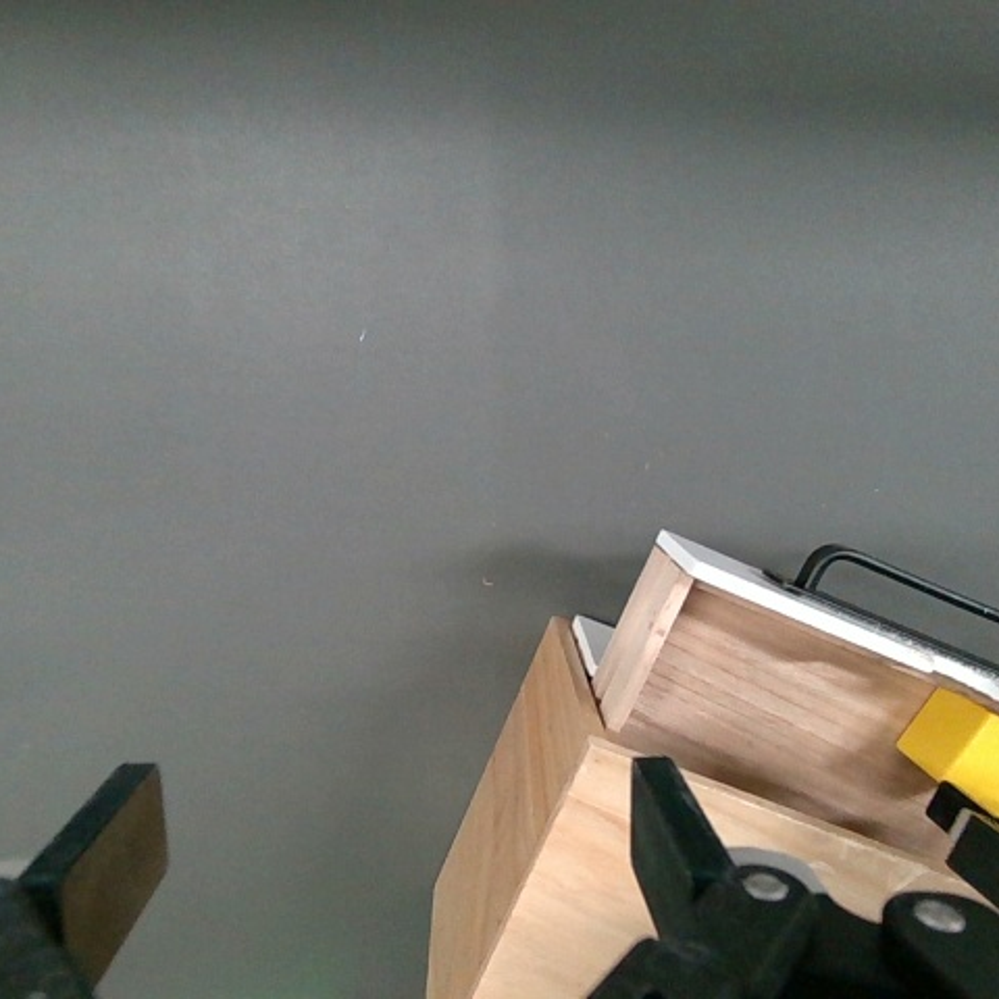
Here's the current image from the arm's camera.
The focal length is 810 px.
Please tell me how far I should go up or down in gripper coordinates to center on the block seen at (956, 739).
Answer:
0.096 metres down
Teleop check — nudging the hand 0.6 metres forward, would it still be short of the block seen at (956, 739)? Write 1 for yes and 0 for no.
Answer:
0
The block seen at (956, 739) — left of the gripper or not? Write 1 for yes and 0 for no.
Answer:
0
